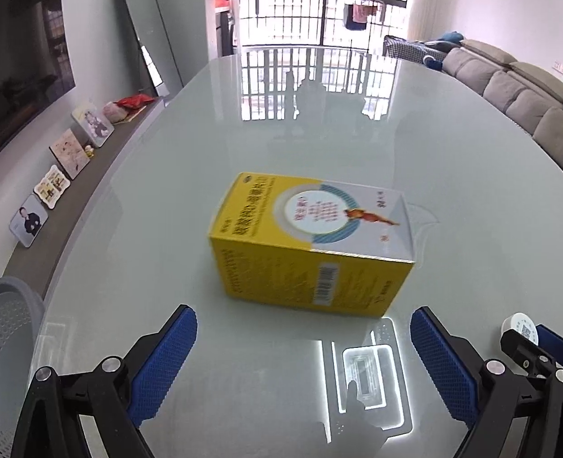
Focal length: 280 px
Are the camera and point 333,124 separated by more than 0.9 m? No
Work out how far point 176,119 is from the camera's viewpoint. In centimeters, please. About 41.8 cm
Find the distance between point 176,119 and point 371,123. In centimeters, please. About 32.3 cm
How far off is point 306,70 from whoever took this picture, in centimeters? About 62.3 cm
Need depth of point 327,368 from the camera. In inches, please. About 6.4 in
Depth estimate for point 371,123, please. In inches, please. About 15.9 in
